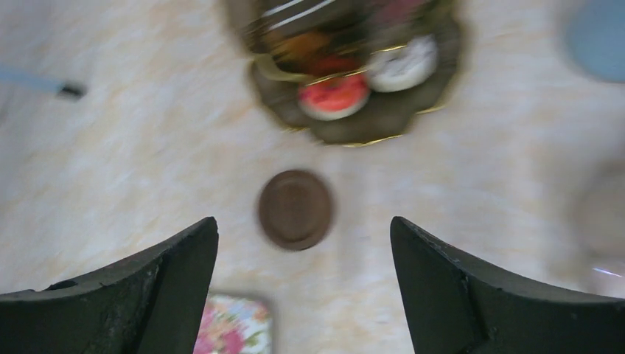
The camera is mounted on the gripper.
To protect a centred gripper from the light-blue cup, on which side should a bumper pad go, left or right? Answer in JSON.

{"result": "right"}

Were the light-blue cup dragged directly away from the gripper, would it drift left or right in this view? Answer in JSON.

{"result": "right"}

